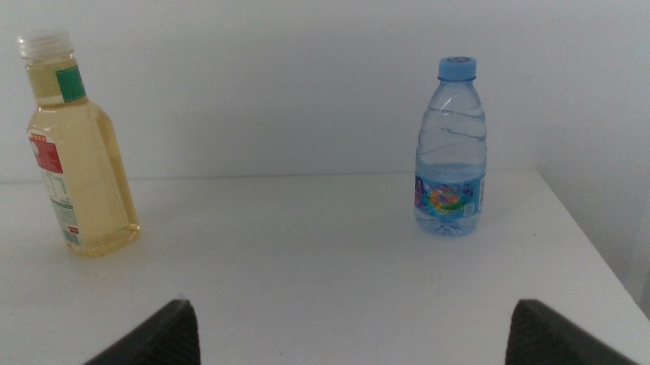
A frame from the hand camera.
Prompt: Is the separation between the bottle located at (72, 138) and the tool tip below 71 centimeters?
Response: yes

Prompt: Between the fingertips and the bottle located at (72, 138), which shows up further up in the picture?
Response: the bottle located at (72, 138)

